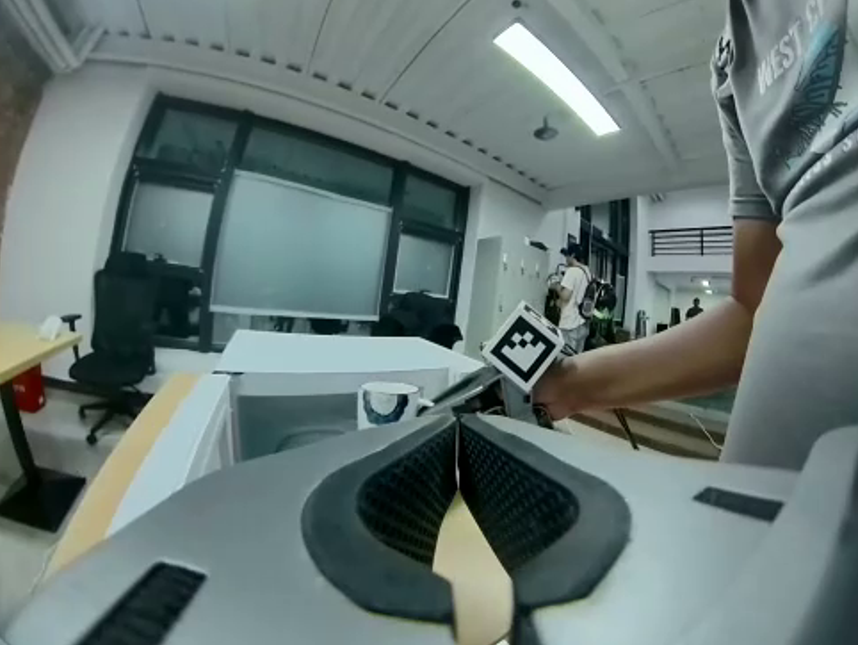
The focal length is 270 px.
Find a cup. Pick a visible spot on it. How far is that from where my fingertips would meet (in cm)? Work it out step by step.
Where the fingertips would meet: at (475, 412), depth ≈ 11.0 cm
Cup: at (387, 405), depth ≈ 28.1 cm
Ahead = object depth - fingertip depth = 28.1 - 11.0 = 17.1 cm
Right of the fingertips ≈ -8.5 cm
Down from the fingertips ≈ 7.6 cm
Straight-line distance = √(ahead² + right² + down²) = √(17.1² + (-8.5)² + 7.6²) = 20.6 cm
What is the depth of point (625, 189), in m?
3.038
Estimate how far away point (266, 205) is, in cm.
222.9
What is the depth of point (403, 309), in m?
1.420
